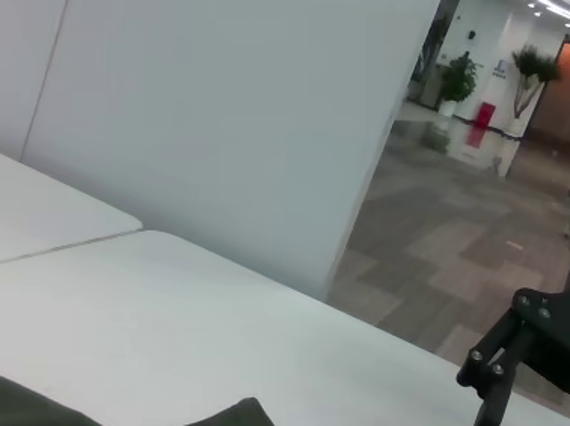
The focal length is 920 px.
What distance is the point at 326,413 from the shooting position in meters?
0.685

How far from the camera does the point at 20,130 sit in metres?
1.068

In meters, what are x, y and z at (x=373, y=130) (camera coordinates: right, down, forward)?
(0.090, -0.085, 0.939)

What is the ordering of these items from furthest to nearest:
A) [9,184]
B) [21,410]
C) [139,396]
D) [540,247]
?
1. [540,247]
2. [9,184]
3. [139,396]
4. [21,410]

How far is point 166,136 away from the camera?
1.011m

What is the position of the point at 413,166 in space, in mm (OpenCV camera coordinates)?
(1079, -392, 7682)

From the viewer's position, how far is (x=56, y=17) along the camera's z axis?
1.034 metres

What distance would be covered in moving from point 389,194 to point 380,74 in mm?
5221

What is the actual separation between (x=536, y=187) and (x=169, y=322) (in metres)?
6.700

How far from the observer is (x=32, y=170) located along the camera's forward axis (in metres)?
1.037

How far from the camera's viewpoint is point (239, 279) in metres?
0.918

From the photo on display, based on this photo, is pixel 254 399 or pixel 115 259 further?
pixel 115 259

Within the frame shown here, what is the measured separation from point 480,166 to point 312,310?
6384 mm

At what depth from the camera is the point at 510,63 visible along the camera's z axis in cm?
695.9

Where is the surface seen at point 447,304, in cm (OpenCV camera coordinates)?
(71.0, 40.3, 404.2)

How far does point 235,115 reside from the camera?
3.223 feet

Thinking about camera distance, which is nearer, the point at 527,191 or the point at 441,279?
the point at 441,279

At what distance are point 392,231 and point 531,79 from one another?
248.6cm

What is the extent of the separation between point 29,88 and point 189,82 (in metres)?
0.200

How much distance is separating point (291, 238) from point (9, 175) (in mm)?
311

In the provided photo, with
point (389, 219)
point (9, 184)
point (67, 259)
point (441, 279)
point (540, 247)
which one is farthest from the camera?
point (540, 247)

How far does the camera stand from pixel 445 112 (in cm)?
706.9

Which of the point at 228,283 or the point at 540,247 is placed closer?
the point at 228,283
